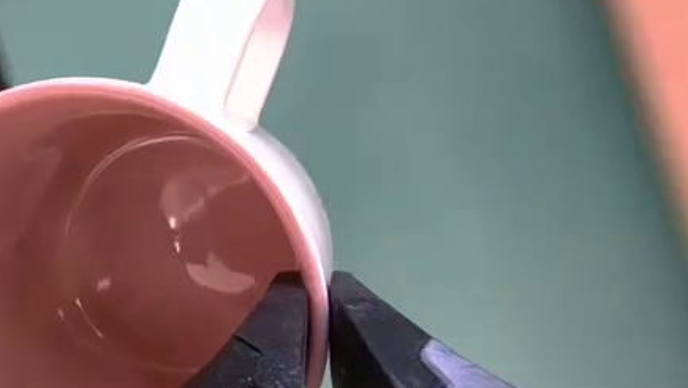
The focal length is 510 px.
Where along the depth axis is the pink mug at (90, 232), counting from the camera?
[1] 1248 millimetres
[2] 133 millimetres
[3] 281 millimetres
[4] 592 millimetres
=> [2]
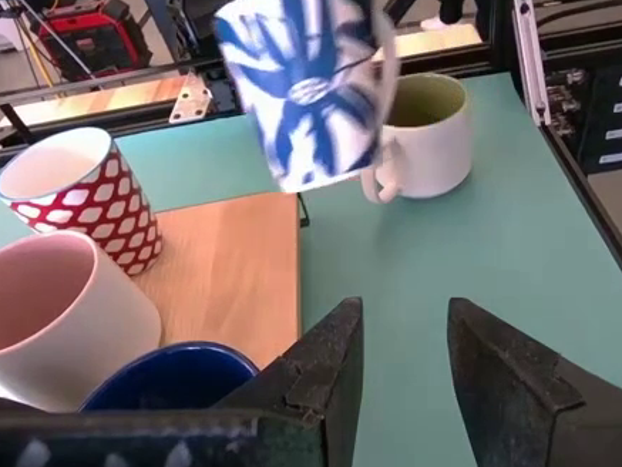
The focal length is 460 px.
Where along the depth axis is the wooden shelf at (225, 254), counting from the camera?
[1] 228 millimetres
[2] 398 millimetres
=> [2]
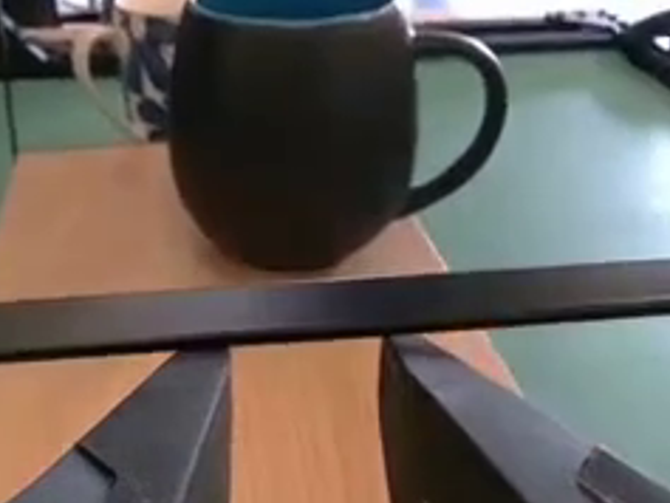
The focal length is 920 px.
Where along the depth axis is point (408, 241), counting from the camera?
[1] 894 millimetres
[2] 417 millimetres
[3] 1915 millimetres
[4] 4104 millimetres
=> [2]
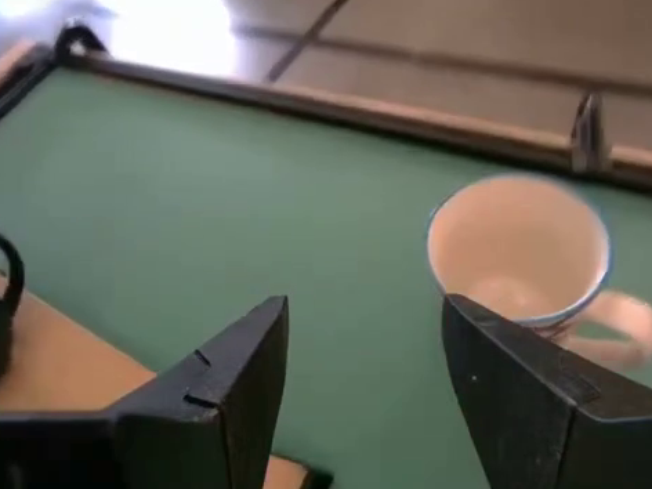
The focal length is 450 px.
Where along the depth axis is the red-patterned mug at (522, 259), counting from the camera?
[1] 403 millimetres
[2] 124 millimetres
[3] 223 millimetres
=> [3]
